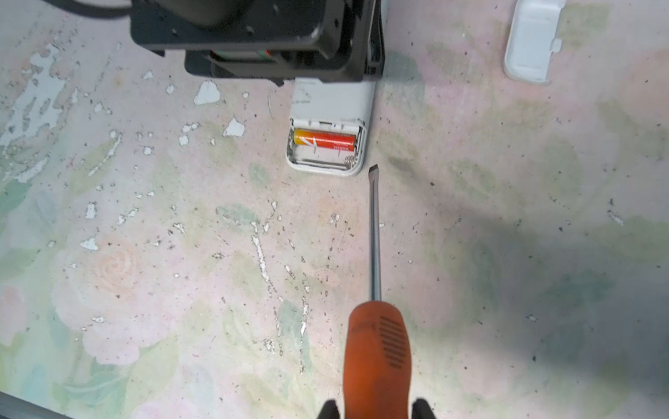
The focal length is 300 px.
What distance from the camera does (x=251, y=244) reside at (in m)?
0.225

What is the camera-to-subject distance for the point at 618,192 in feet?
0.558

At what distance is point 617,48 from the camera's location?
18.5 centimetres

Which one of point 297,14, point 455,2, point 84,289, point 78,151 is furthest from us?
point 78,151

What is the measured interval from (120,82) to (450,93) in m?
0.258

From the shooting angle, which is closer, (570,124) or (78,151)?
(570,124)

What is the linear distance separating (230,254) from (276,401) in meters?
0.103

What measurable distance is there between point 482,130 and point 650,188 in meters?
0.108

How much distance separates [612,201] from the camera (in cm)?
17.0

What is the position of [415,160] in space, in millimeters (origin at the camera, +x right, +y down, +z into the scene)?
(57, -31, 206)

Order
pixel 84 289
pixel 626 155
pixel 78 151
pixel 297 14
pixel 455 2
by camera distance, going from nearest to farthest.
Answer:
pixel 297 14
pixel 626 155
pixel 455 2
pixel 84 289
pixel 78 151

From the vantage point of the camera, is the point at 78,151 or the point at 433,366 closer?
the point at 433,366

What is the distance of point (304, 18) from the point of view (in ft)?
0.378

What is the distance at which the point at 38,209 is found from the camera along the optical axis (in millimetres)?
276

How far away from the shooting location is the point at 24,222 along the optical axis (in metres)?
0.278

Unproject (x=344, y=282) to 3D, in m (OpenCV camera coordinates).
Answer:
(0.008, 0.048, 0.204)

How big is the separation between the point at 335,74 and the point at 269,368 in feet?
0.588

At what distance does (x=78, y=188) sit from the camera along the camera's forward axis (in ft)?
0.885

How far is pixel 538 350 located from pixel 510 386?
28 mm

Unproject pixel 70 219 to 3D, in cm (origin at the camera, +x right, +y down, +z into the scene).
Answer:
(-20.6, 1.0, 26.7)

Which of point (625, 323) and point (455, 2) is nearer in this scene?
point (625, 323)

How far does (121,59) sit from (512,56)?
29.9cm

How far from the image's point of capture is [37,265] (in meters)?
0.268
